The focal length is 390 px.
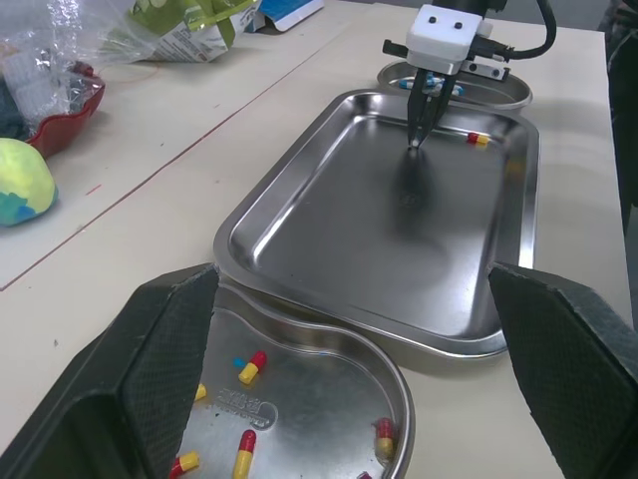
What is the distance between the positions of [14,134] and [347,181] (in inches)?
11.95

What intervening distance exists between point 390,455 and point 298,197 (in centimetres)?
21.7

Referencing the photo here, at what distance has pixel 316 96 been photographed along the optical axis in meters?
0.48

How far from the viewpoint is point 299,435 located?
203 mm

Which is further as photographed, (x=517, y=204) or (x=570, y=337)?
(x=517, y=204)

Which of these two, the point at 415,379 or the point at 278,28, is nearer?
the point at 415,379

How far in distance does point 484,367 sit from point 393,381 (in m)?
0.06

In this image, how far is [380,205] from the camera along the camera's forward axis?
13.20 inches

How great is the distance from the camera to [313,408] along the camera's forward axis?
0.698 ft

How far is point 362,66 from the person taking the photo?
54.5 centimetres

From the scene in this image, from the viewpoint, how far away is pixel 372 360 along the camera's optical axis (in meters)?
0.22

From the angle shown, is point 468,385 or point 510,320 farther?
point 468,385

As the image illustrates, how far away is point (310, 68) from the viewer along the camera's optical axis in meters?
0.54

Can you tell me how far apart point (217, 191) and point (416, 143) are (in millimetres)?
199

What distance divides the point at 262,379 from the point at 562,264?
224 mm

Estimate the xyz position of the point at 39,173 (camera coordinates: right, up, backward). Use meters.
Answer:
(-0.222, 0.055, -0.303)

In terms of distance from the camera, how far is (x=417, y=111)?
1.219 ft

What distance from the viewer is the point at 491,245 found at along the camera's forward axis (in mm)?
296

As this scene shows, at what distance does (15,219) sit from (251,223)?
0.621 feet

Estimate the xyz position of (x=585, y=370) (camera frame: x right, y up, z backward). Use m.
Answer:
(0.044, -0.021, -0.065)

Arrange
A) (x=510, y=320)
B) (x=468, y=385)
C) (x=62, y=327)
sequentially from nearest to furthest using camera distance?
(x=510, y=320)
(x=468, y=385)
(x=62, y=327)

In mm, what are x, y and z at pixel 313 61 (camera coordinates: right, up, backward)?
(-12, 261, -560)

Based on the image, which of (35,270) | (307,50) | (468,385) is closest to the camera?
(468,385)
